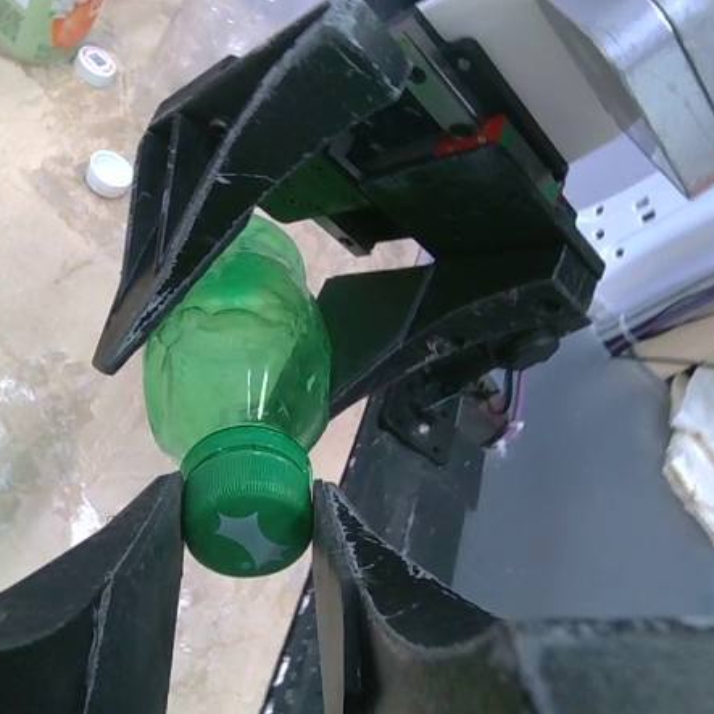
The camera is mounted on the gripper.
For someone standing opposite the camera and facing it, is the green cap located at (247, 511) to their right or left of the white cap located at (112, 173)?
A) right B) left
-> B
If the image were displayed upside down on a monitor, which of the white cap located at (112, 173) or the green cap located at (247, 511) would a viewer see further down the screen?
A) the white cap B) the green cap
-> A
Scanning the image from left to right, would you reach the white cap located at (112, 173) after or before the gripper?
A) after B) before
-> B
If a sensor reports each object's distance from the lens in meters, which reading would be higher, the green cap located at (247, 511) or the white cap located at (112, 173)?
A) the green cap B) the white cap
-> B
If the camera pans right, will the green cap located at (247, 511) drift toward the middle of the frame?
A) no B) yes
-> A
Starting at the camera, which would the arm touch after the longer straight move, the white cap located at (112, 173) or the green cap located at (247, 511)?
A) the green cap B) the white cap
-> B
